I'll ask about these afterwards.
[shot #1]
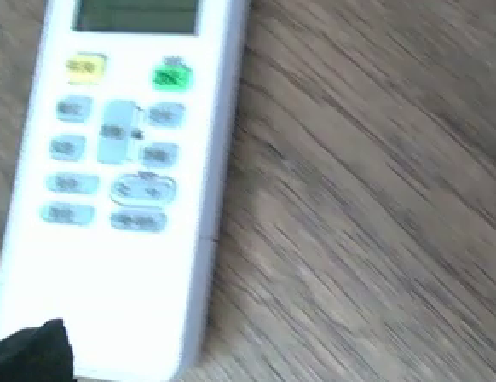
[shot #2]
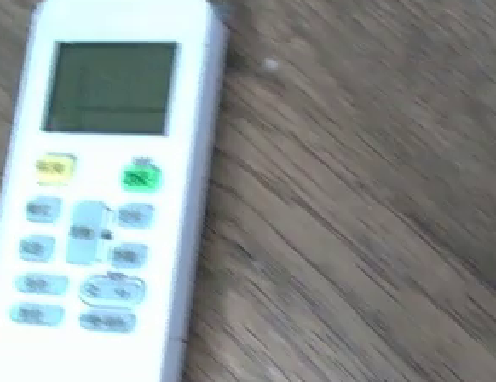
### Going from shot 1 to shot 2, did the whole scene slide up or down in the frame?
down

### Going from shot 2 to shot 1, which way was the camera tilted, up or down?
down

